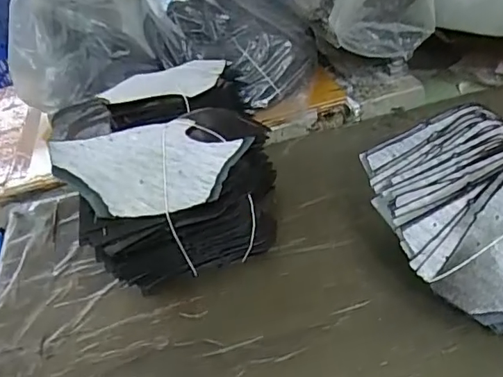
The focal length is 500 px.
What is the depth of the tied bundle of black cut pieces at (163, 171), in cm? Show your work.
Edges: (52, 168), (268, 130)
Actual span ≈ 17.5 cm
Apparent span = √((268 − 52)² + (168 − 130)²) = 219 px
Depth = focal length × actual span / apparent span = 500 × 17.5 / 219 = 40.0 cm
